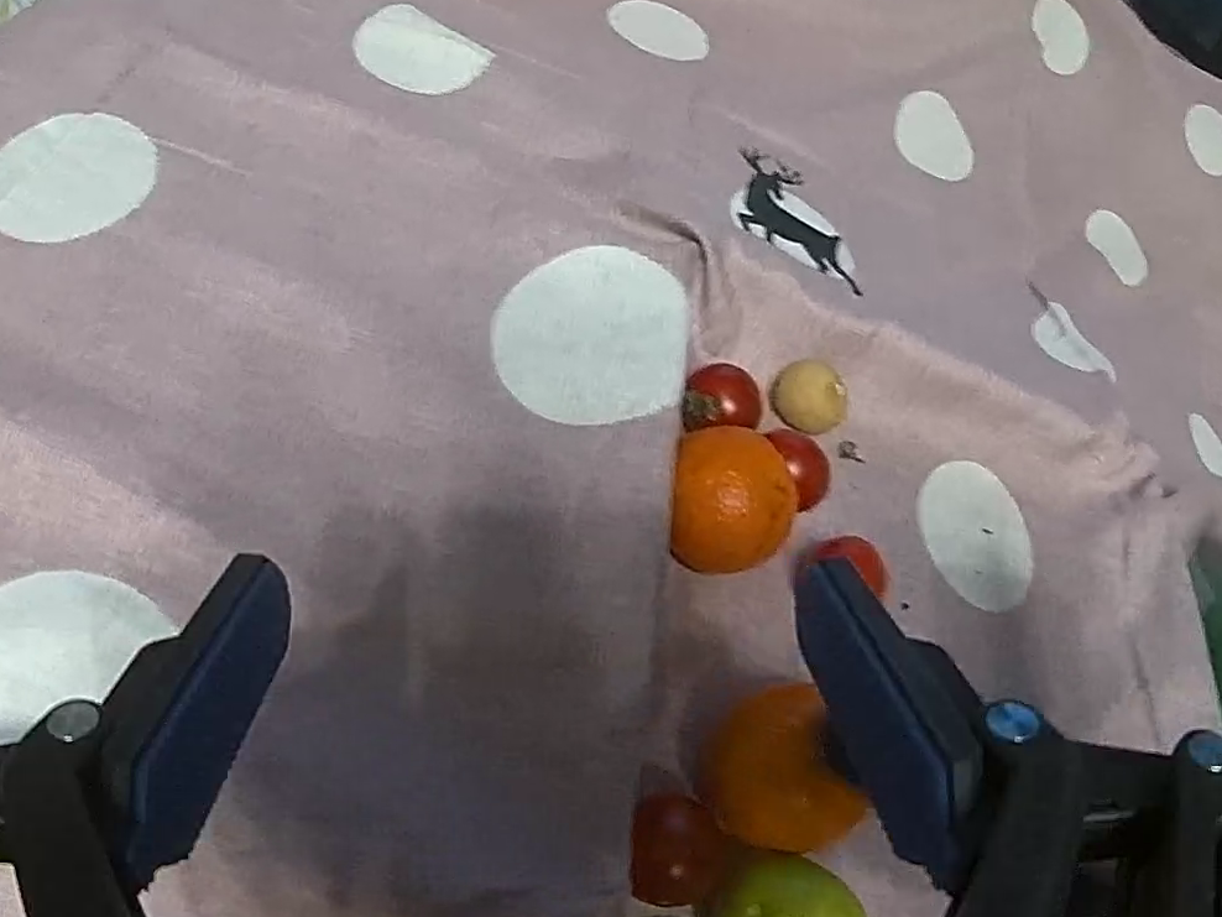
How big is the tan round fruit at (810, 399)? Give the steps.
Real size ≈ 2.8 cm
Edges: (793, 363), (827, 432)
Size in the image = √((827 − 793)² + (432 − 363)²) = 77 px
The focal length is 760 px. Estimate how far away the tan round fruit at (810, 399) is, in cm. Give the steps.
Distance from the camera = focal length × real size / size in the image = 760 × 2.8 / 77 = 27.6 cm
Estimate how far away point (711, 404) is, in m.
0.238
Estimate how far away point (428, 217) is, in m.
0.258
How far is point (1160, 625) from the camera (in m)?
0.240
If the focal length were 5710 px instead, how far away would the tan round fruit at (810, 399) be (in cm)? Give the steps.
Distance from the camera = focal length × real size / size in the image = 5710 × 2.8 / 77 = 207.6 cm
